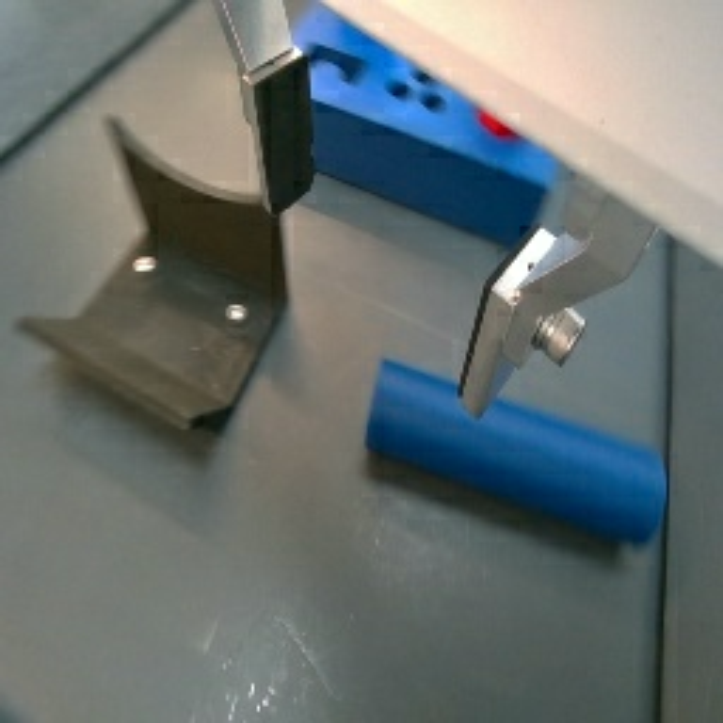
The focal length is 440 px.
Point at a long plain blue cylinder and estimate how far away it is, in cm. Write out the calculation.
Position in the image: (605, 487)
Opposite edges: (371, 404), (662, 505)
Size in the image = sqrt((662 - 371)^2 + (505 - 404)^2) = 308 px
True size ≈ 14.9 cm
Depth = focal length * true size / size in the image = 440 * 14.9 / 308 = 21.3 cm
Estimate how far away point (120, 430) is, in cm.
26.3
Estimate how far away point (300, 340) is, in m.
0.296
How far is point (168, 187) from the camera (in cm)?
28.4
